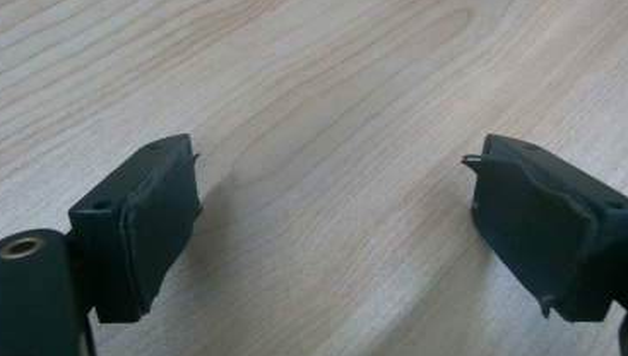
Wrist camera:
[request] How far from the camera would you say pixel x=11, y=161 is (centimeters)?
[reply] 11cm
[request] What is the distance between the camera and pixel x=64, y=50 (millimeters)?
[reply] 125mm
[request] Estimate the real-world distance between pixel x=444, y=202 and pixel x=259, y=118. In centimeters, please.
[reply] 6cm
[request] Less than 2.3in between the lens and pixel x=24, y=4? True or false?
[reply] false
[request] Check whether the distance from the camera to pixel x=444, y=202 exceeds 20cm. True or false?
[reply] false
